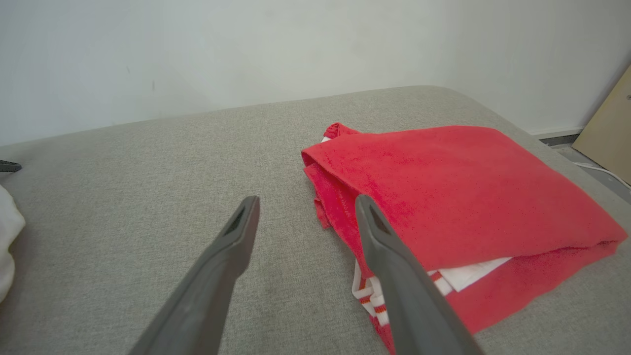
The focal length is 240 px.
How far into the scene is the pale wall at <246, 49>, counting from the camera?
46.2 cm

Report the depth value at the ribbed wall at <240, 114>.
I don't see any ribbed wall in this image.

